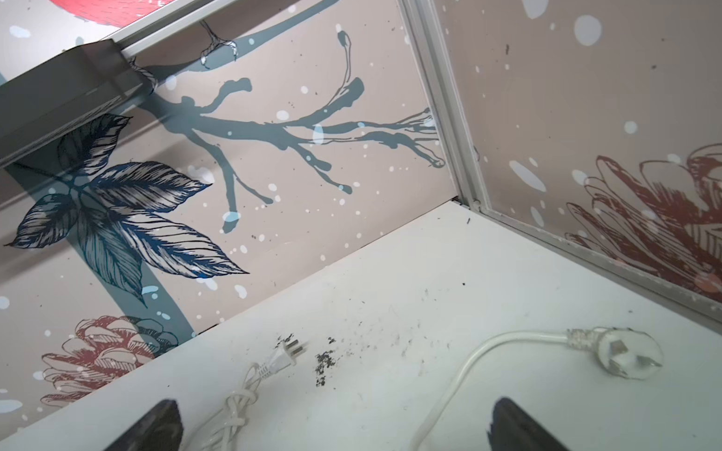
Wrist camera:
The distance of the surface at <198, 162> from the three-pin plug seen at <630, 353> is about fifty-six centimetres.
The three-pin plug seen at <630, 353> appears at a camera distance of twenty-two centimetres.
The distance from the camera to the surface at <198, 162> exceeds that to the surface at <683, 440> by thirty-one centimetres.
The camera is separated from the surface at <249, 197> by fifty-four centimetres.
